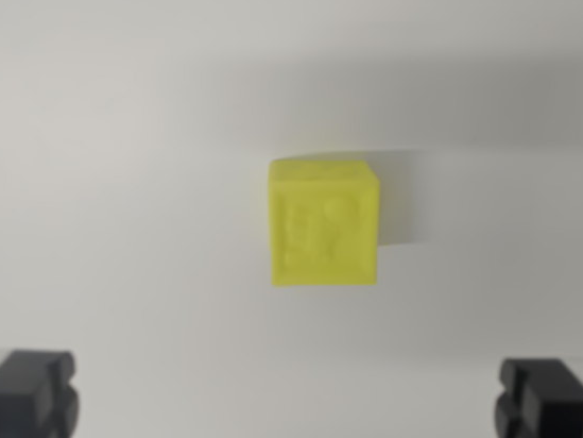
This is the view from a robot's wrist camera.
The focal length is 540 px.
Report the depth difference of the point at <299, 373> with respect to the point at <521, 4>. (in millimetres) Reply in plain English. The depth of the point at <299, 373> minus the depth of the point at <521, 4> comes out to 61 millimeters.
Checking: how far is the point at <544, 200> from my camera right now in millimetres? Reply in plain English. The camera depth at the point at <544, 200> is 309 millimeters.
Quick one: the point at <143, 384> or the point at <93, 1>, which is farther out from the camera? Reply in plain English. Of the point at <93, 1> and the point at <143, 384>, the one farther from the camera is the point at <143, 384>.
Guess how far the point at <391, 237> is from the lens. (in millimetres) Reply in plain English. The camera sees the point at <391, 237> at a depth of 316 millimeters.
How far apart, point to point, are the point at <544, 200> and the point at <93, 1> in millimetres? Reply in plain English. The point at <93, 1> lies at a distance from the point at <544, 200> of about 268 millimeters.
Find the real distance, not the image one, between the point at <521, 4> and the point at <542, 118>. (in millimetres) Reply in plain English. The 3D distance between the point at <521, 4> and the point at <542, 118> comes to 60 millimeters.
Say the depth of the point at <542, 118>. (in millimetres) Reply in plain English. The estimated depth of the point at <542, 118> from the camera is 296 millimeters.
